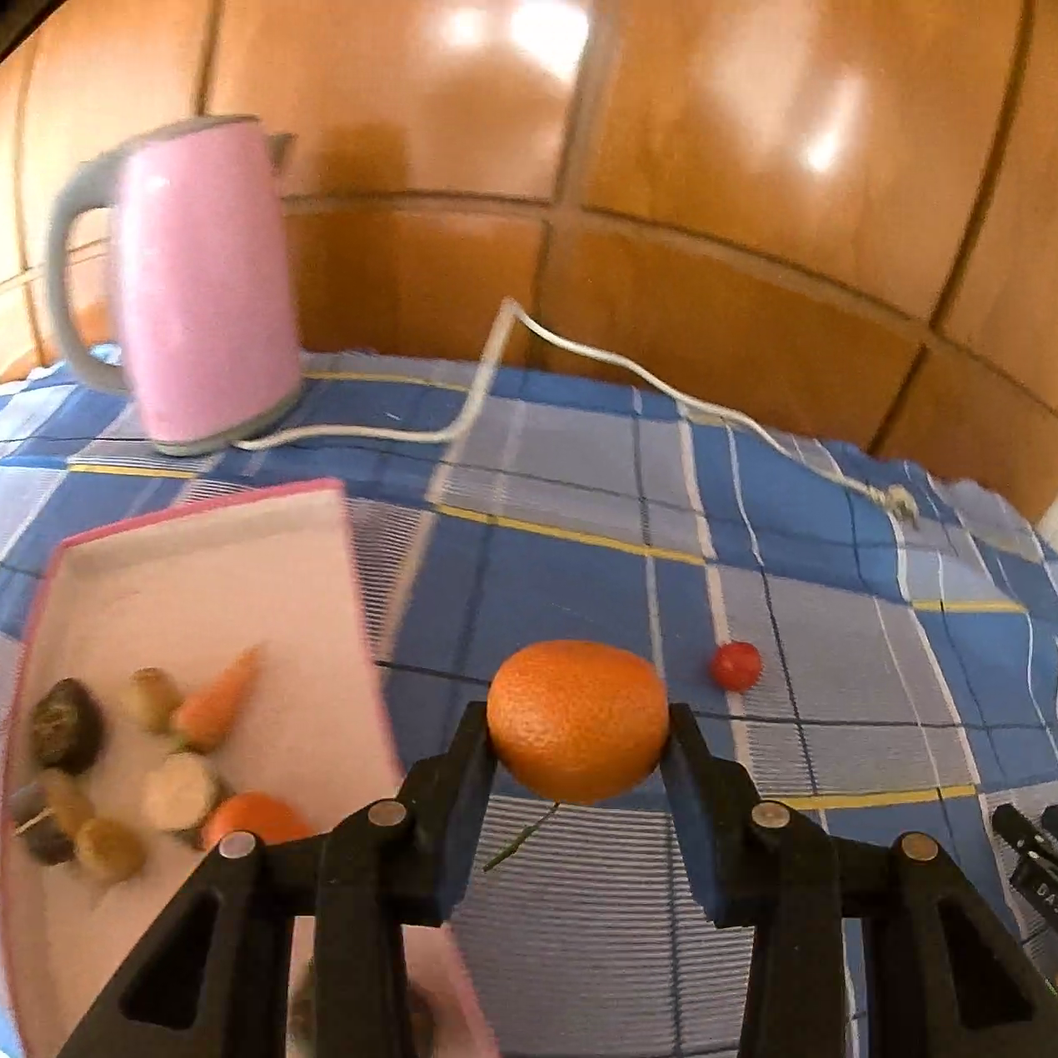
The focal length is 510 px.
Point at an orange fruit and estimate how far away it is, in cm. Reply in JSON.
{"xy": [577, 716], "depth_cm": 9.7}
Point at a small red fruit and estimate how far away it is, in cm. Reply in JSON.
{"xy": [735, 663], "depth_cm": 23.5}
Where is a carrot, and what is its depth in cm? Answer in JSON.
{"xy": [207, 712], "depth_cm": 15.6}
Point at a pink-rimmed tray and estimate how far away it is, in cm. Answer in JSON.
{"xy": [179, 588], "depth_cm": 20.9}
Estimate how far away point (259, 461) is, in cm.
28.9
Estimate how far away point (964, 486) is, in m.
0.495
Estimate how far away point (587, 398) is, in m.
0.408
